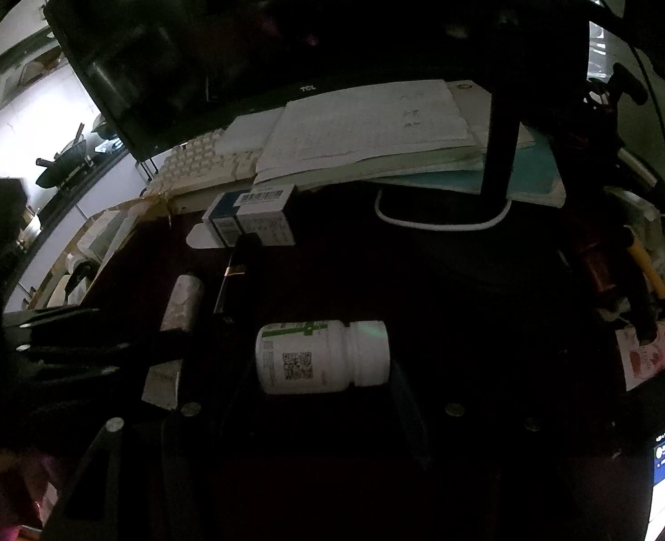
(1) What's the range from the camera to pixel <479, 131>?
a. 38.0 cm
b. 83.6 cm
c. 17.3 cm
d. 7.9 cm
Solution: c. 17.3 cm
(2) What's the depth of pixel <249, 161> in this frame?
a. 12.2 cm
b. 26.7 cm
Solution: b. 26.7 cm
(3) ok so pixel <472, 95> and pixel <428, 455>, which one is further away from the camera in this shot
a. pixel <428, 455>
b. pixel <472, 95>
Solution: b. pixel <472, 95>
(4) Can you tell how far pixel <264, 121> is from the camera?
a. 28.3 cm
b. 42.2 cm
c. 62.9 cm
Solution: a. 28.3 cm
